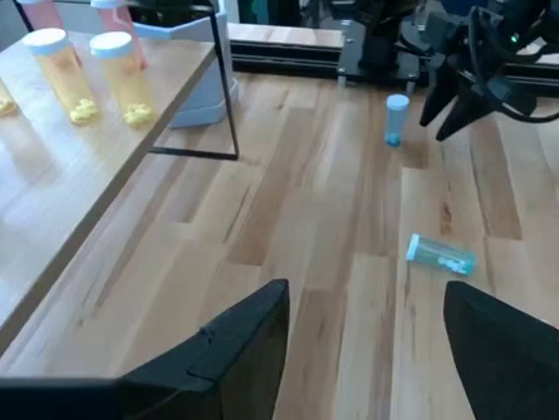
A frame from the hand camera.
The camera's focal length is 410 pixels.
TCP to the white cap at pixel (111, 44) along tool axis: 8 in
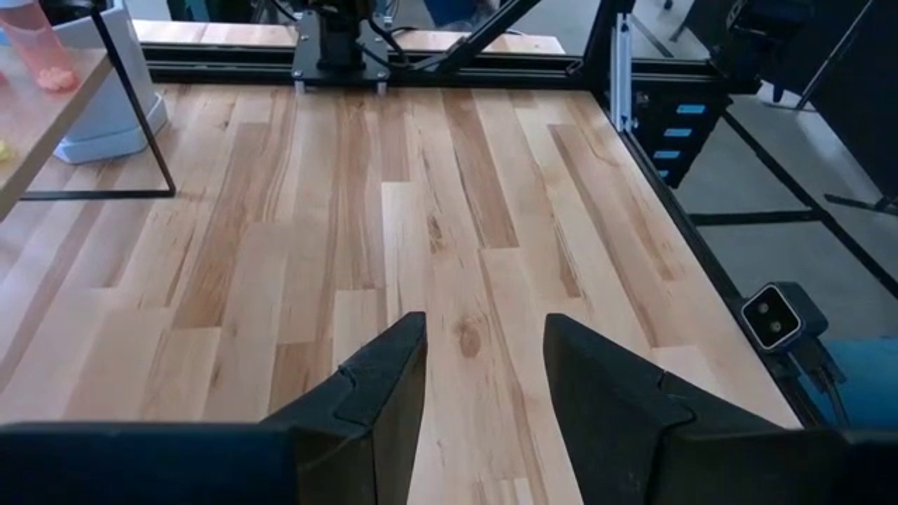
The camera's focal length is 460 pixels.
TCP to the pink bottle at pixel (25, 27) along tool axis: 8 in
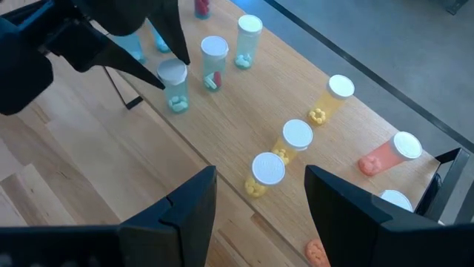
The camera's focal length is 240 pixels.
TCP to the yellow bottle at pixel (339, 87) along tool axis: 6 in
